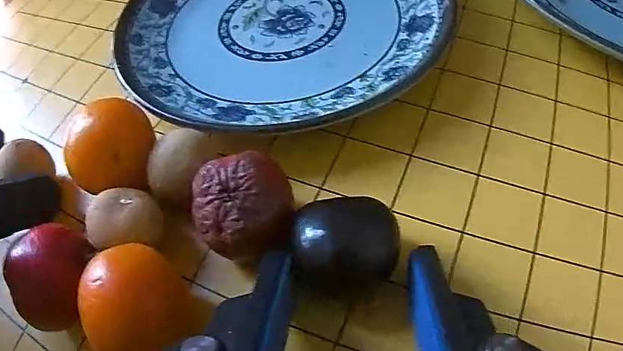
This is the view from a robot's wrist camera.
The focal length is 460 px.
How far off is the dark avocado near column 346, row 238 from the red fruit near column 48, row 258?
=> 8.2 centimeters
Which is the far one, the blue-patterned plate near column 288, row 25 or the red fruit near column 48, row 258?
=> The blue-patterned plate
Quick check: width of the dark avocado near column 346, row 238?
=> 2.7 centimeters
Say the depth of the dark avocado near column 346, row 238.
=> 11.2 centimeters
